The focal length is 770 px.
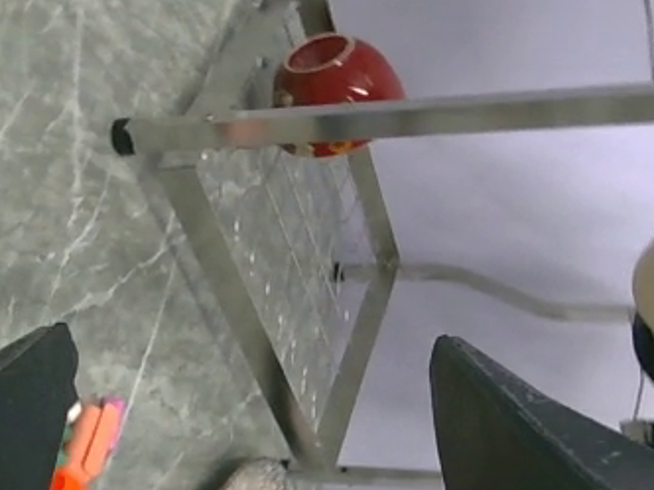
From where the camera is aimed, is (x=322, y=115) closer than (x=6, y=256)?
No

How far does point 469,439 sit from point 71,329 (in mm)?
350

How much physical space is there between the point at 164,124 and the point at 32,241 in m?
0.11

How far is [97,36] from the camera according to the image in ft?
1.49

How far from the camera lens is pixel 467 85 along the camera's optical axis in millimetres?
956

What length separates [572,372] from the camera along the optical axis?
0.85 meters

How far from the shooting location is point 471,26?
2.780ft

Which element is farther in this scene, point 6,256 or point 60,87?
point 60,87

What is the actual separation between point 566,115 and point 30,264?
0.943ft

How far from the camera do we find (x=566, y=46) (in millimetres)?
875

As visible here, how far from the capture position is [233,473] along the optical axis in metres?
0.63

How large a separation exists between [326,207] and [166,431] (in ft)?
1.31

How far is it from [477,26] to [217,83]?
384 millimetres

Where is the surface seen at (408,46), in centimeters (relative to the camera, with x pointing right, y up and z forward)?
(9.2, 22.7, 88.9)

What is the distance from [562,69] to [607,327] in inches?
11.92

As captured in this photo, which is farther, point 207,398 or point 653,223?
point 653,223

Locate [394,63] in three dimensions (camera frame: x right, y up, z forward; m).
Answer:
(0.079, 0.214, 0.919)

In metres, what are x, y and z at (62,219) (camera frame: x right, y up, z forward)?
(-0.147, 0.014, 0.420)

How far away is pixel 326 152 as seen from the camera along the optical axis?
2.037 ft

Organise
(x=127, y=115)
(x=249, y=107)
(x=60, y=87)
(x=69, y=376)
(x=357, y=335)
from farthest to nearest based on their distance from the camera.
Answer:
(x=357, y=335) > (x=249, y=107) > (x=127, y=115) > (x=60, y=87) > (x=69, y=376)

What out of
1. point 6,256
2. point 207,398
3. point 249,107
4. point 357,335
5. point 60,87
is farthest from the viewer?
point 357,335

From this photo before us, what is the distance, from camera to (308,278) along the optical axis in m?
0.81

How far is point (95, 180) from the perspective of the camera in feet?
1.48
